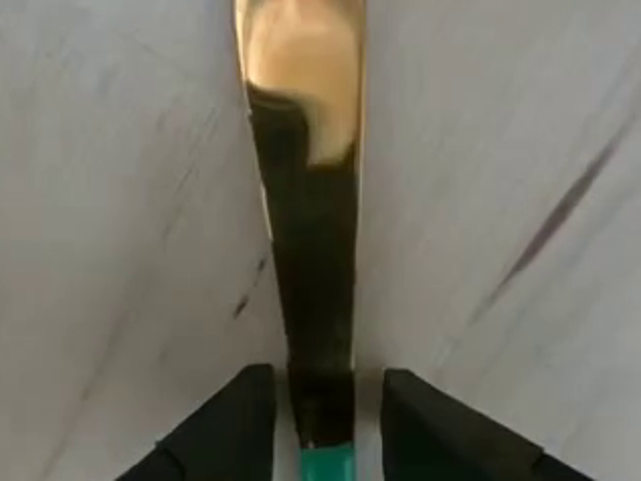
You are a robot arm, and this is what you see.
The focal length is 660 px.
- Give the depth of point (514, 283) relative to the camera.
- 4.2in
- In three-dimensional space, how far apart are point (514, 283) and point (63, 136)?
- 2.8in
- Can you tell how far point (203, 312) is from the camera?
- 3.8in
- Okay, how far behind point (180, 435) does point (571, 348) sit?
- 1.3in
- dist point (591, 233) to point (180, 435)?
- 2.8in
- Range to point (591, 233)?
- 4.2in
